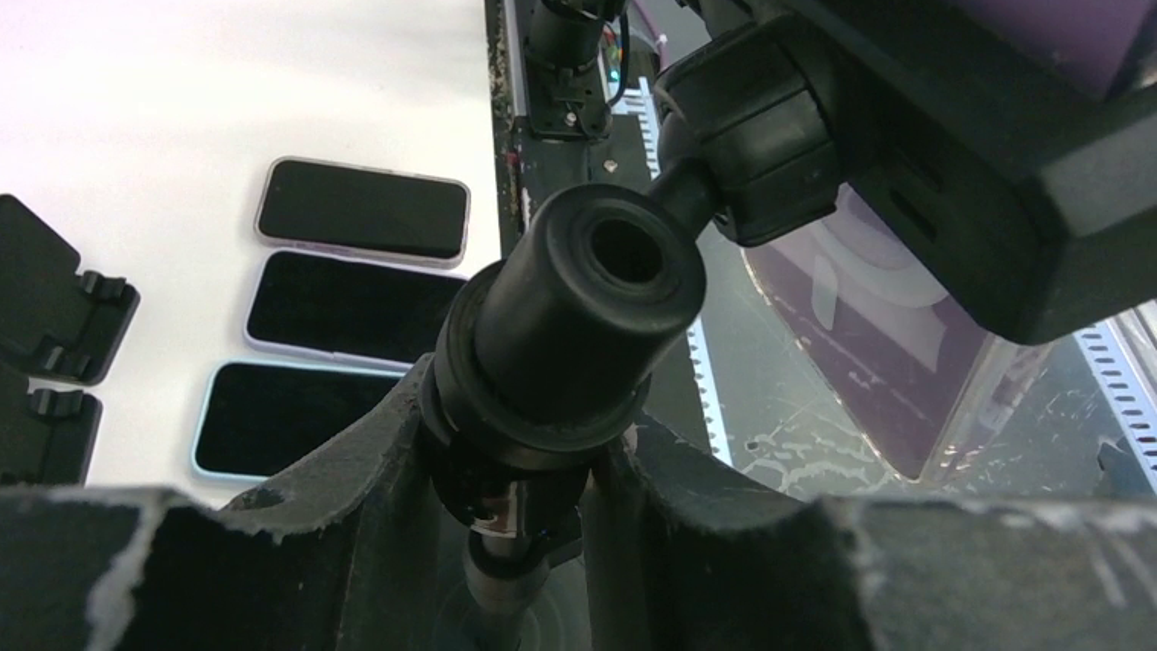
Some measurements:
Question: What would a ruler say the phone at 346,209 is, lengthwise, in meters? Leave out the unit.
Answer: 0.147

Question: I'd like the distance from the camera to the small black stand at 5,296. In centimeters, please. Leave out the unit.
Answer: 35.1

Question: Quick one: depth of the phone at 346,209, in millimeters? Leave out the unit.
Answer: 483

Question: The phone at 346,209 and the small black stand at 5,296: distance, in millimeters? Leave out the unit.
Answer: 209

